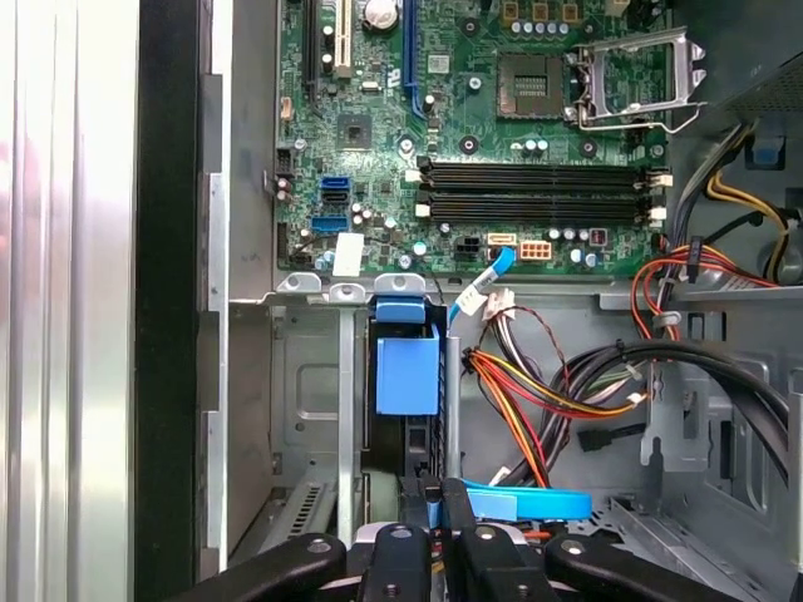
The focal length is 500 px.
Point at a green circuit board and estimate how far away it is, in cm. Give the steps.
Position in the image: (358, 131)
Endpoints: (278, 136), (664, 139)
Apparent size = √((664 - 278)² + (139 - 136)²) = 386 px
Real size ≈ 24.1 cm
Depth = focal length · real size / apparent size = 500 · 24.1 / 386 = 31.2 cm
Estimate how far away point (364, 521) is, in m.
0.172
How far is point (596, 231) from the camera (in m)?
0.303
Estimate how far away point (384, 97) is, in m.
0.308
